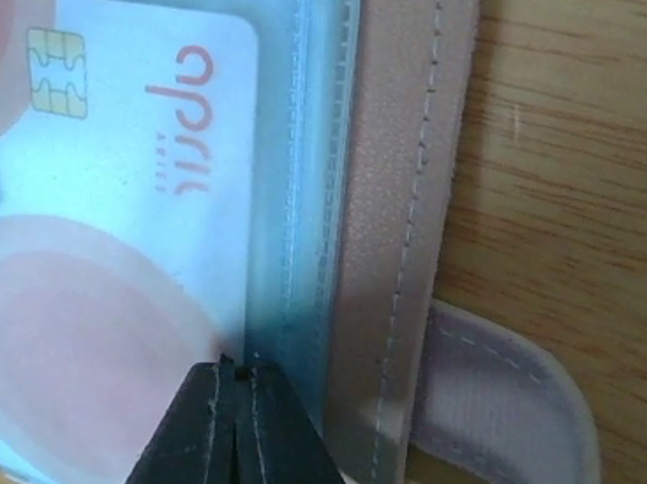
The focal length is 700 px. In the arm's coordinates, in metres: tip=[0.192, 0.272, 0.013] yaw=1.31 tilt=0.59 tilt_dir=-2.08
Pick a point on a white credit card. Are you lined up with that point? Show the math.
White credit card: pixel (92, 280)
Spot straight below the gripper: (261, 373)
Gap right in the image ≈ -0.023 m
Gap up in the image ≈ 0.012 m
Image right, in the arm's axes = (cos(yaw), sin(yaw)) = (cos(1.31), sin(1.31)) = (0.258, 0.966)
Image up, in the arm's axes = (-sin(yaw), cos(yaw)) = (-0.966, 0.258)
Move = gap right · image right + gap up · image up = -0.023 · (0.258, 0.966) + 0.012 · (-0.966, 0.258) = (-0.018, -0.019) m
New position = tip + move = (0.192, 0.272) + (-0.018, -0.019) = (0.174, 0.253) m
Distance to move = √((-0.018)² + (-0.019)²) = 0.026 m
Lined up (within 0.02 m)? 0.026 ≥ 0.02, so no
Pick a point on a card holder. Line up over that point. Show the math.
Card holder: pixel (335, 308)
Spot straight below the gripper: (261, 373)
Gap right in the image ≈ 0.013 m
Gap up in the image ≈ 0.017 m
Image right, in the arm's axes = (cos(yaw), sin(yaw)) = (cos(1.31), sin(1.31)) = (0.258, 0.966)
Image up, in the arm's axes = (-sin(yaw), cos(yaw)) = (-0.966, 0.258)
Move = gap right · image right + gap up · image up = 0.013 · (0.258, 0.966) + 0.017 · (-0.966, 0.258) = (-0.013, 0.017) m
New position = tip + move = (0.192, 0.272) + (-0.013, 0.017) = (0.179, 0.289) m
Distance to move = √((-0.013)² + 0.017²) = 0.021 m
Lined up before the move (within 0.02 m)? 0.021 ≥ 0.02, so no
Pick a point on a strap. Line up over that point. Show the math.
Strap: pixel (501, 412)
Spot straight below the gripper: (261, 373)
Gap right in the image ≈ 0.033 m
Gap up in the image ≈ 0.008 m, after correcting for the viewing angle (in raw pixels, the point is below the landing spot)
Image right, in the arm's axes = (cos(yaw), sin(yaw)) = (cos(1.31), sin(1.31)) = (0.258, 0.966)
Image up, in the arm's axes = (-sin(yaw), cos(yaw)) = (-0.966, 0.258)
Move = gap right · image right + gap up · image up = 0.033 · (0.258, 0.966) + 0.008 · (-0.966, 0.258) = (0.001, 0.034) m
New position = tip + move = (0.192, 0.272) + (0.001, 0.034) = (0.193, 0.306) m
Distance to move = √(0.001² + 0.034²) = 0.034 m
Lined up before the move (within 0.02 m)? 0.034 ≥ 0.02, so no
